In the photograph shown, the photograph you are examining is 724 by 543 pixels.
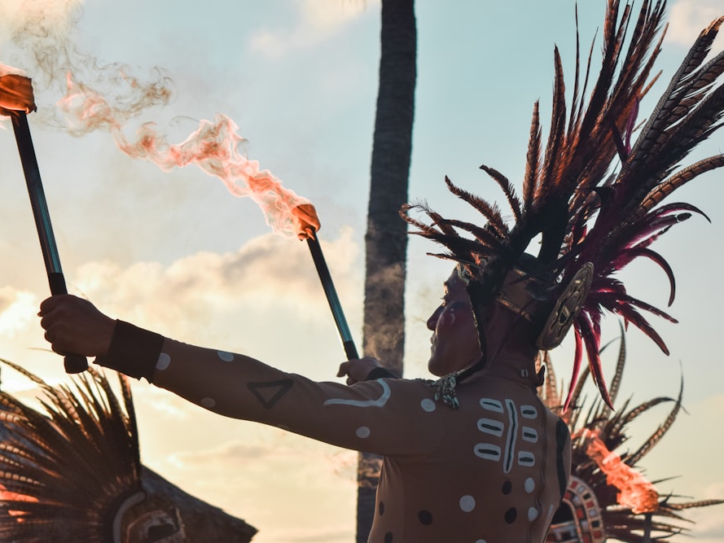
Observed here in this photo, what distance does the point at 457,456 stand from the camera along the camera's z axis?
3079 mm

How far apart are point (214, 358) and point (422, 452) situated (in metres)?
0.88

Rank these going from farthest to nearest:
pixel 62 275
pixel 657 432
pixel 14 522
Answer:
pixel 657 432, pixel 14 522, pixel 62 275

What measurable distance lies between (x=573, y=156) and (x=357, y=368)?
1.46 metres

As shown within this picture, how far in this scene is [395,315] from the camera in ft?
24.5

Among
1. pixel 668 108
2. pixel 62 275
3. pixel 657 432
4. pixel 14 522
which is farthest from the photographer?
pixel 657 432

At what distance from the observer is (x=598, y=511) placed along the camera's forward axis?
5.43 meters

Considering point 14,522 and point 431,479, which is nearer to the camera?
point 431,479

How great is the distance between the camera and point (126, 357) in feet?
8.35

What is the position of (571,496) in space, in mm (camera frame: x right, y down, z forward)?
(1347, 1446, 5377)

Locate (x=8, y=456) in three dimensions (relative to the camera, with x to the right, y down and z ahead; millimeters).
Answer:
(-1844, 964, 4390)

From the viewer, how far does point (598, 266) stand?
12.4 ft

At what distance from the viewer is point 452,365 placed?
3.42m

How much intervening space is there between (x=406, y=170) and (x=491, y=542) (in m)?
5.18

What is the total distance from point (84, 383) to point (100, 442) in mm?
340

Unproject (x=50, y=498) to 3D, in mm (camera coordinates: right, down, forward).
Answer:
(-1602, 1167, 4321)

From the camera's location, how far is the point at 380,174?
7.86 m

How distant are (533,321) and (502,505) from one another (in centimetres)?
76

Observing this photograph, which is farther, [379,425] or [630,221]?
[630,221]

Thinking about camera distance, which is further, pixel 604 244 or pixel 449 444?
pixel 604 244

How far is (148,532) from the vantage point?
437cm

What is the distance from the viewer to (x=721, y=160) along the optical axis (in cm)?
374

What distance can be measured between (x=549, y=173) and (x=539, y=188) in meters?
0.08
